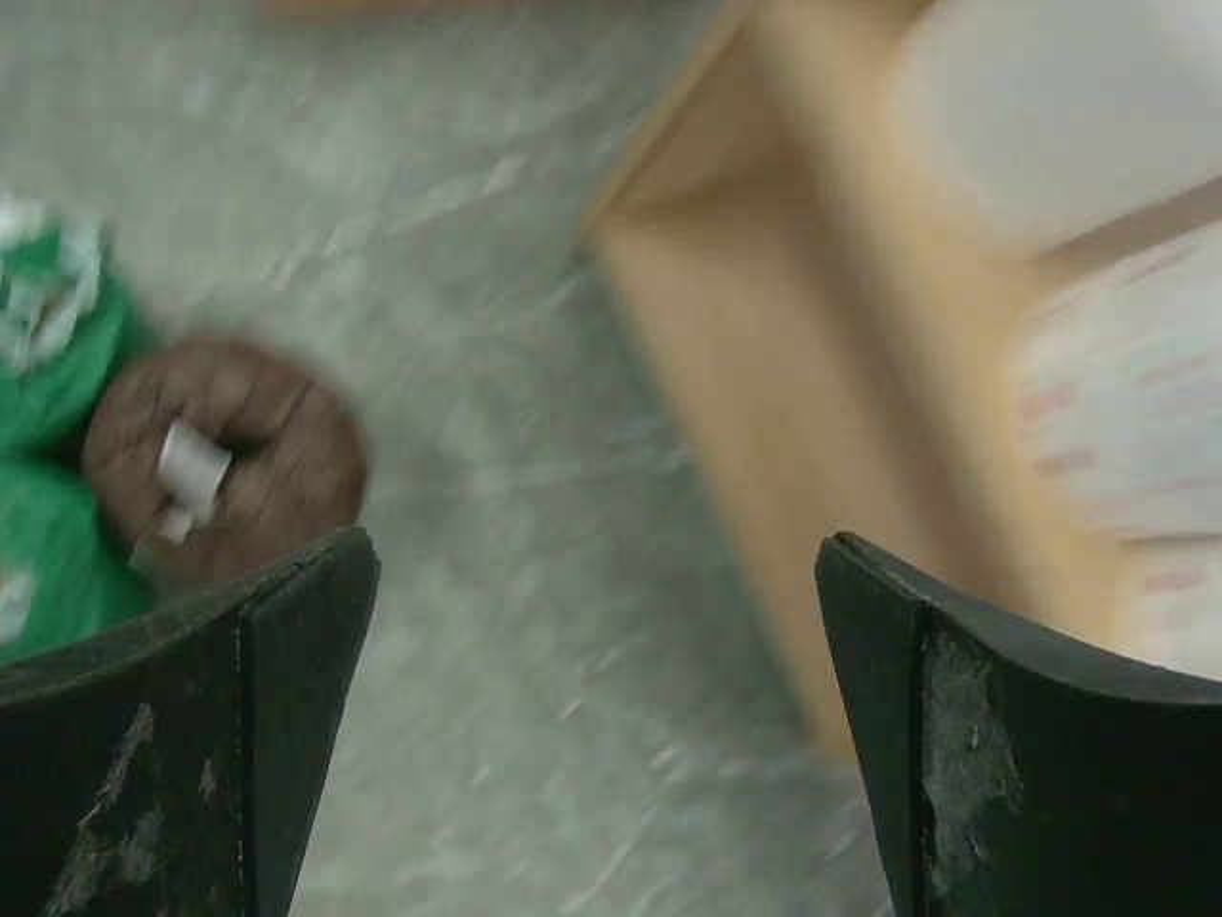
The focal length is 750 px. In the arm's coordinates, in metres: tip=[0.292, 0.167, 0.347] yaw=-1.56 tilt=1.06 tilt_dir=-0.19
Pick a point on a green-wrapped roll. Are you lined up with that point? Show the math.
Green-wrapped roll: at (65, 587)
Spot straight below the gripper: (434, 553)
Error right in the image ≈ -0.154 m
Error up in the image ≈ -0.017 m
Image right, in the arm's axes = (cos(yaw), sin(yaw)) = (cos(-1.56), sin(-1.56)) = (0.011, -1.000)
Image up, in the arm's axes = (-sin(yaw), cos(yaw)) = (1.000, 0.011)
Move = error right × image right + error up × image up = -0.154 × (0.011, -1.000) + (-0.017) × (1.000, 0.011) = (-0.019, 0.154) m
New position = tip + move = (0.292, 0.167) + (-0.019, 0.154) = (0.273, 0.321) m
Distance to move = √((-0.019)² + 0.154²) = 0.155 m
Lined up (within 0.02 m)? 0.155 ≥ 0.02, so no
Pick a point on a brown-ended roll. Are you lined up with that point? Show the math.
Brown-ended roll: at (294, 478)
Spot straight below the gripper: (434, 553)
Error right in the image ≈ -0.075 m
Error up in the image ≈ 0.031 m
Image right, in the arm's axes = (cos(yaw), sin(yaw)) = (cos(-1.56), sin(-1.56)) = (0.011, -1.000)
Image up, in the arm's axes = (-sin(yaw), cos(yaw)) = (1.000, 0.011)
Move = error right × image right + error up × image up = -0.075 × (0.011, -1.000) + 0.031 × (1.000, 0.011) = (0.030, 0.075) m
New position = tip + move = (0.292, 0.167) + (0.030, 0.075) = (0.322, 0.242) m
Distance to move = √(0.030² + 0.075²) = 0.081 m
Lined up (within 0.02 m)? 0.081 ≥ 0.02, so no
